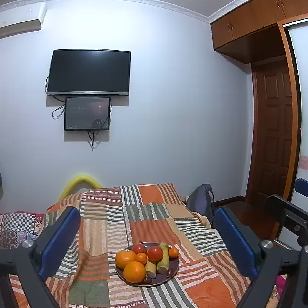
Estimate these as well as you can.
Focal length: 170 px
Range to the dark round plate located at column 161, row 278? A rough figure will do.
About 15 in
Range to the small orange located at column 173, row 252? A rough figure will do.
About 18 in
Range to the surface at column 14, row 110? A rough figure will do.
About 44 in
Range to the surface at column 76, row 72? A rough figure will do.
About 49 in
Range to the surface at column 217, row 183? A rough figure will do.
About 81 in
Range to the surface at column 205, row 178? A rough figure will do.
About 77 in
